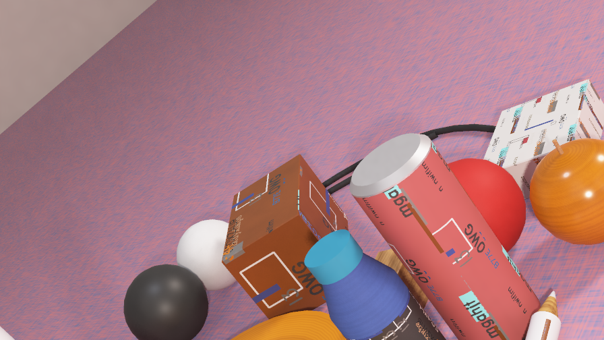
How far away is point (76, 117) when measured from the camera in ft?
7.72

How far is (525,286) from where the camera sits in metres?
0.50

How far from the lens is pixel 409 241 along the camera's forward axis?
1.546 ft

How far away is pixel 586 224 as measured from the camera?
0.50 metres

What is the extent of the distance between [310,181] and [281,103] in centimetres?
49.9

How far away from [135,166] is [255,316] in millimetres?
767

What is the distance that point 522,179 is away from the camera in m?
0.61

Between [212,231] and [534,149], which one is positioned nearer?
[534,149]

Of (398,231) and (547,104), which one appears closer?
(398,231)

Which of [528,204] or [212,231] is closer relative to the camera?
[528,204]

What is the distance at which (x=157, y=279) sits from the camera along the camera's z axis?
743 millimetres

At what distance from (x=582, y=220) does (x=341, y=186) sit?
1.186ft

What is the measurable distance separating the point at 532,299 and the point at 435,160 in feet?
0.36

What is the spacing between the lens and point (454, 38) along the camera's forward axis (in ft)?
3.28

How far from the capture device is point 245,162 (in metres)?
1.10

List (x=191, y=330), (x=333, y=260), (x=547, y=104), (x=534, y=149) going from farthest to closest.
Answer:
(x=191, y=330) → (x=547, y=104) → (x=534, y=149) → (x=333, y=260)

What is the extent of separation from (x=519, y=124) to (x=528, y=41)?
9.18 inches

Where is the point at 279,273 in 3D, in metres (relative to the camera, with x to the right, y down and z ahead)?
(-0.018, 0.080, 0.669)

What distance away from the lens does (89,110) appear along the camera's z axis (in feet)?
7.57

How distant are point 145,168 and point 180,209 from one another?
31.1 centimetres

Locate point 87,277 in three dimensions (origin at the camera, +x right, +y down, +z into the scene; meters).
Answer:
(-0.277, 0.139, 1.114)

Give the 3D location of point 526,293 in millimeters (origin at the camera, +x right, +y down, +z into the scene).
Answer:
(130, 72, 499)

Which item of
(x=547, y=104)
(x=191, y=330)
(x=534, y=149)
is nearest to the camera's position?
(x=534, y=149)
